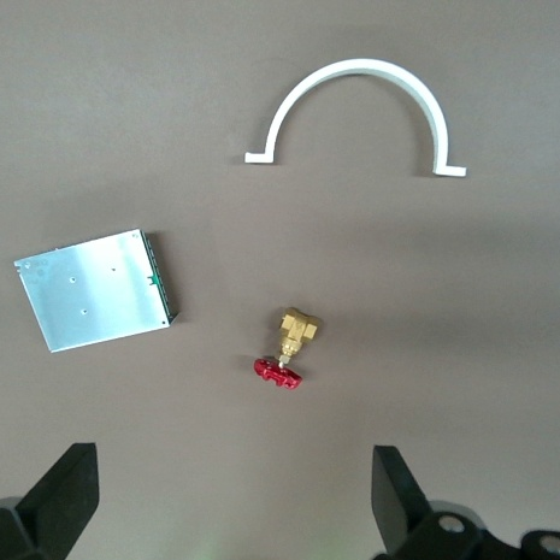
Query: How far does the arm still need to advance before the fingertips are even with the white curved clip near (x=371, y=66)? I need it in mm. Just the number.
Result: 251
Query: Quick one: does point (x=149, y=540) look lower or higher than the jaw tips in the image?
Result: lower
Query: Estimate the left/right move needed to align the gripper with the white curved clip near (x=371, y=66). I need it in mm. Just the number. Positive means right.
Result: 101
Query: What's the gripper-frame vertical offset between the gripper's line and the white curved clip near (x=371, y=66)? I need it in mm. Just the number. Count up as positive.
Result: 234
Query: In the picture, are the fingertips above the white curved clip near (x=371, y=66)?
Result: no
